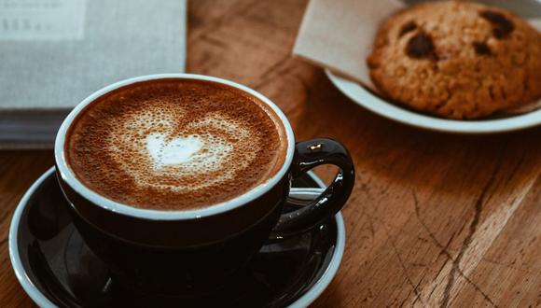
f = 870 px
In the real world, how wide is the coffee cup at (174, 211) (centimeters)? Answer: 8 cm.
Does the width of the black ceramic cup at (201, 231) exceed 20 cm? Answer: No.
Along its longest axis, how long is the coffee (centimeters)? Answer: 9 cm.
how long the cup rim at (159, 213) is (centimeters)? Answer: 9 cm.
